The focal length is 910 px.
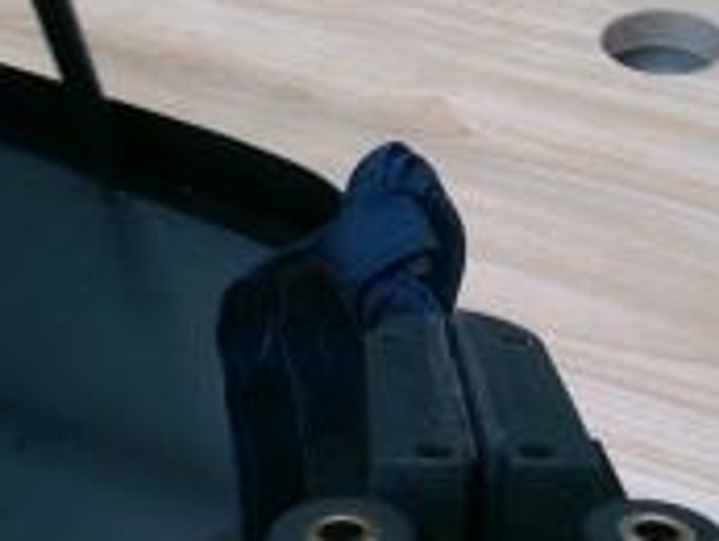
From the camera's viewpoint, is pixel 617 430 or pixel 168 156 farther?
pixel 168 156

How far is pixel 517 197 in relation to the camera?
31.1cm

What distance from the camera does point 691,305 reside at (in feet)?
0.880

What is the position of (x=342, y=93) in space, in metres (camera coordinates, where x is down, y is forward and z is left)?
(-0.069, 0.366, 0.006)

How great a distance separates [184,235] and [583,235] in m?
0.132

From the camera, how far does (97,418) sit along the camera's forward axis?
0.256 metres

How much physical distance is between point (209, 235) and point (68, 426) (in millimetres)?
83

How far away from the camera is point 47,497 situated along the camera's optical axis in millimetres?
238

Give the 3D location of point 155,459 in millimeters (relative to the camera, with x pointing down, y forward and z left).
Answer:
(52, 244, 55)

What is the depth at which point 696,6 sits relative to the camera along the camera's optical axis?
15.30 inches

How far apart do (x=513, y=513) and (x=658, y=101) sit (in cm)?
29.5

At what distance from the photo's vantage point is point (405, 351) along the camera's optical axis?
3.77 inches

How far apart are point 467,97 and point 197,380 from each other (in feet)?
0.529

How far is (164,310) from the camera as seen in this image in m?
0.284

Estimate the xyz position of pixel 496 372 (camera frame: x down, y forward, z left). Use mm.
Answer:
(11, 92, -14)

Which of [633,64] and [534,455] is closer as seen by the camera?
[534,455]

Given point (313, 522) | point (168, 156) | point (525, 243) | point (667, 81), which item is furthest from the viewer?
point (667, 81)

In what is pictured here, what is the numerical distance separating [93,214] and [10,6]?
0.181 metres

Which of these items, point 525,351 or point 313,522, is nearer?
point 313,522

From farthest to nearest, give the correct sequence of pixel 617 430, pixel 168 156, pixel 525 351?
pixel 168 156, pixel 617 430, pixel 525 351

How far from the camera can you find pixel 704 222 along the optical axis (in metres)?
0.293

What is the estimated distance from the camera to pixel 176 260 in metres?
0.300

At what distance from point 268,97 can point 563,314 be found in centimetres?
16.0
